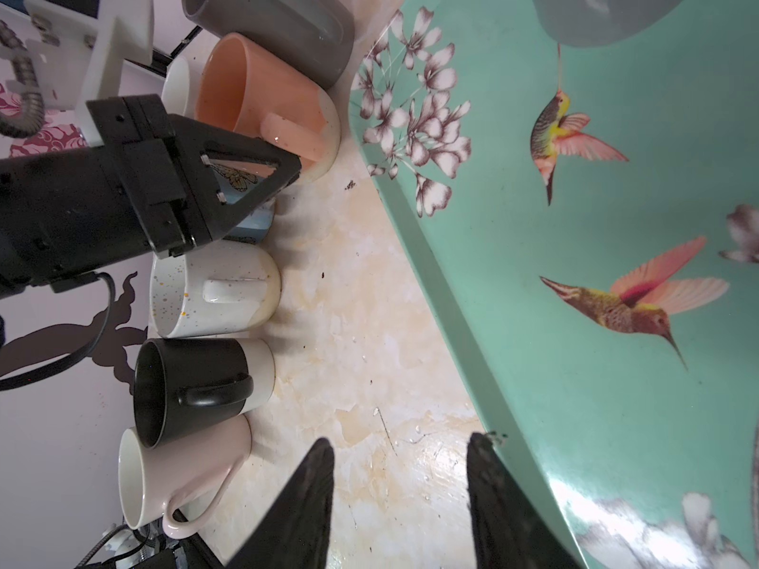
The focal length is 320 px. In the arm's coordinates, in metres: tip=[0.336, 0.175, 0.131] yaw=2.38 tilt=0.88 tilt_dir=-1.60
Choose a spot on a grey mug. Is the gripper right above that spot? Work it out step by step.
Grey mug: at (275, 30)
Where the gripper would land: (518, 387)
Error right in the picture ≈ -0.144 m
Error up in the picture ≈ 0.243 m
Picture right, in the arm's axes = (cos(yaw), sin(yaw)) = (cos(2.38), sin(2.38)) = (-0.724, 0.690)
Picture up, in the arm's axes = (-sin(yaw), cos(yaw)) = (-0.690, -0.724)
Move = error right * picture right + error up * picture up = -0.144 * (-0.724, 0.690) + 0.243 * (-0.690, -0.724) = (-0.063, -0.275) m
Target = tip + move = (0.336, 0.175) + (-0.063, -0.275) = (0.273, -0.100) m
Length of the move = sqrt((-0.063)^2 + (-0.275)^2) = 0.282 m
Lined up (within 0.02 m)? 0.282 >= 0.02, so no
